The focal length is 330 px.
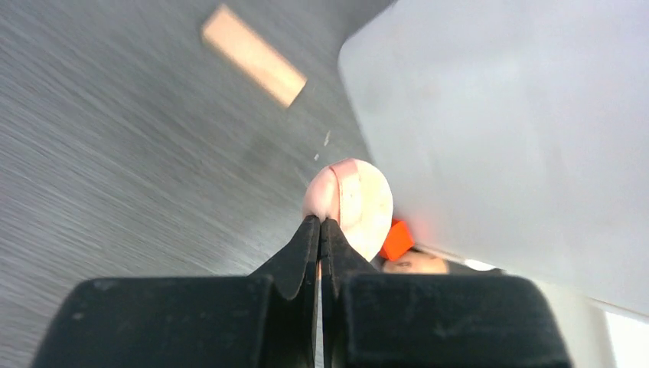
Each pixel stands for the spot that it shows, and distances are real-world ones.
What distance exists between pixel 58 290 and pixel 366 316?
247 mm

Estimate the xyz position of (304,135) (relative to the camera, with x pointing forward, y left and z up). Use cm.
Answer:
(26.1, 1.5, 4.0)

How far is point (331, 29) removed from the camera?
267 millimetres

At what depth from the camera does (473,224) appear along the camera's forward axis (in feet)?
0.69

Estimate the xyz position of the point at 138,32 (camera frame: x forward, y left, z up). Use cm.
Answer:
(21.5, 12.2, 10.1)

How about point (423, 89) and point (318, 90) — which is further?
point (318, 90)

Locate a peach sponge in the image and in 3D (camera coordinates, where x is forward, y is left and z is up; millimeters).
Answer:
[353,202], at (148, -13, -7)

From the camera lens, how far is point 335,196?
0.471ft

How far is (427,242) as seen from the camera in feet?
0.87

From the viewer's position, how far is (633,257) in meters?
0.14

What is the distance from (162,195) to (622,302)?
0.26 m

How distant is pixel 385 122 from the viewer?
24.5 centimetres

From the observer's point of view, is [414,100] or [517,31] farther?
[414,100]

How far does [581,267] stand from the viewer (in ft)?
0.51

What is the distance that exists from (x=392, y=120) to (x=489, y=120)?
0.08 meters

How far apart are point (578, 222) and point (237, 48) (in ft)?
0.72

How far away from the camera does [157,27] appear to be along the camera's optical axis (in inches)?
8.64

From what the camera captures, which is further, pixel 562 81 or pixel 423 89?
pixel 423 89
